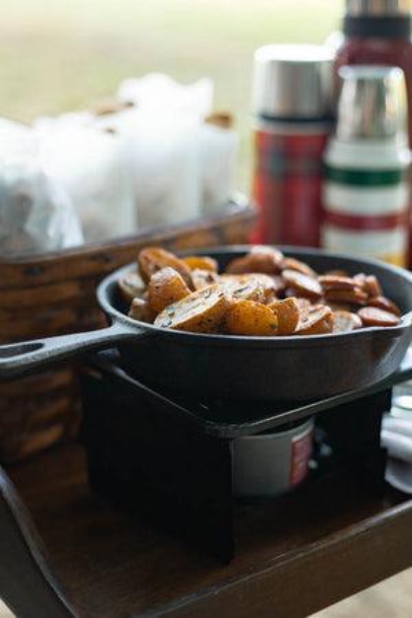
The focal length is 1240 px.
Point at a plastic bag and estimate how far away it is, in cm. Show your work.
Location: (162, 146)
Endpoints: (158, 74), (168, 224)
Apparent span = sqrt((168 - 158)^2 + (224 - 74)^2) = 150 px
True span: about 15.2 cm
Depth = focal length * true span / apparent span = 1240 * 15.2 / 150 = 125.7 cm
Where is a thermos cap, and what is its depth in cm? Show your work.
Location: (293, 81)
Endpoints: (253, 84), (333, 80)
Apparent span = sqrt((333 - 253)^2 + (84 - 80)^2) = 80 px
True span: about 9.0 cm
Depth = focal length * true span / apparent span = 1240 * 9.0 / 80 = 139.5 cm
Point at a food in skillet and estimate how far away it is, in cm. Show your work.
Location: (253, 295)
Endpoints: (118, 284), (398, 309)
Apparent span = sqrt((398 - 118)^2 + (309 - 284)^2) = 281 px
True span: about 23.3 cm
Depth = focal length * true span / apparent span = 1240 * 23.3 / 281 = 102.8 cm
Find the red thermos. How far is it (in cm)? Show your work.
Location: (290, 140)
Endpoints: (284, 243), (295, 44)
Apparent span = sqrt((295 - 284)^2 + (243 - 44)^2) = 199 px
True span: about 22.7 cm
Depth = focal length * true span / apparent span = 1240 * 22.7 / 199 = 141.4 cm
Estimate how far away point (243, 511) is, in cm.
106.8
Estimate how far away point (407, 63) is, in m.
1.427
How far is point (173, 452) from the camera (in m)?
1.024
